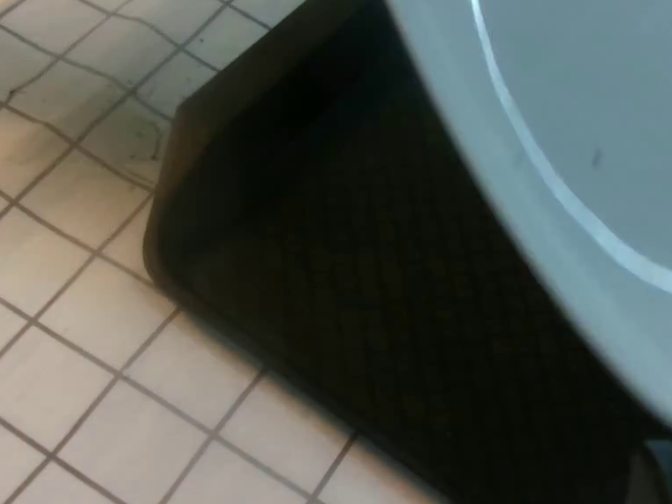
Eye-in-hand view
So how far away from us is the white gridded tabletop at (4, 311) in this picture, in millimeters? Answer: Roughly 366mm
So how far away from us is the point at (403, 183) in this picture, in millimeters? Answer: Roughly 397mm
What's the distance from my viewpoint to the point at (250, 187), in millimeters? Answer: Roughly 396mm
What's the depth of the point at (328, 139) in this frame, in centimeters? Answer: Roughly 41.2cm
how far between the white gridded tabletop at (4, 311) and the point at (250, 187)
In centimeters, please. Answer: Roughly 12.2cm
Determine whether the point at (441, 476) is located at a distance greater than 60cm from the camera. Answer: Nope
